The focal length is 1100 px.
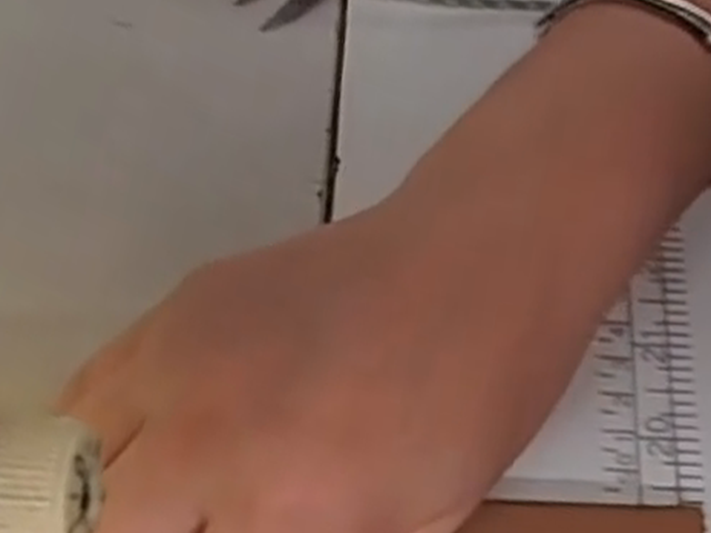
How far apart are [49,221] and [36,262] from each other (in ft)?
0.050

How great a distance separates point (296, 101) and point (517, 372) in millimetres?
134

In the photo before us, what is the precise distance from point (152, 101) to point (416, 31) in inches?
3.24

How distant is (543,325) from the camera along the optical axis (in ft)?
0.755

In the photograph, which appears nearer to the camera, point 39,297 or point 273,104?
point 39,297

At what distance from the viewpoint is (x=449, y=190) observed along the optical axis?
0.233m

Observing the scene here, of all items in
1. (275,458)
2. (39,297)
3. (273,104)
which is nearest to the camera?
(275,458)

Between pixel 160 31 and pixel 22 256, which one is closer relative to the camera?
pixel 22 256

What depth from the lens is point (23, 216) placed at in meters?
0.315

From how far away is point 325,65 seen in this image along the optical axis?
0.332 meters

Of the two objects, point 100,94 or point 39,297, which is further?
point 100,94

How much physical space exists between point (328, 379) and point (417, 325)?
2.2cm

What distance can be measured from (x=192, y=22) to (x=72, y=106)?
4.5 centimetres

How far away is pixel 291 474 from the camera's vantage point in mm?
200

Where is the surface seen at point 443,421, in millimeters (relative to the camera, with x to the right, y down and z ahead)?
(17, 30, 214)

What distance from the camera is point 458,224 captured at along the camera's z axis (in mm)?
230

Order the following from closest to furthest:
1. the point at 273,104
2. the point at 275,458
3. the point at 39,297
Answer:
the point at 275,458 → the point at 39,297 → the point at 273,104

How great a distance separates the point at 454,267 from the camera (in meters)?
0.225

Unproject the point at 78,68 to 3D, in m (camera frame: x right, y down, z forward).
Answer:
(-0.084, -0.060, 0.336)

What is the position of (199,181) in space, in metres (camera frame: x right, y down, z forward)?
(-0.045, -0.024, 0.320)

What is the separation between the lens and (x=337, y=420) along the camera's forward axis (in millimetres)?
205

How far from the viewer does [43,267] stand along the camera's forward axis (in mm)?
304

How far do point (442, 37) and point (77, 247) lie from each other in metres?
0.126
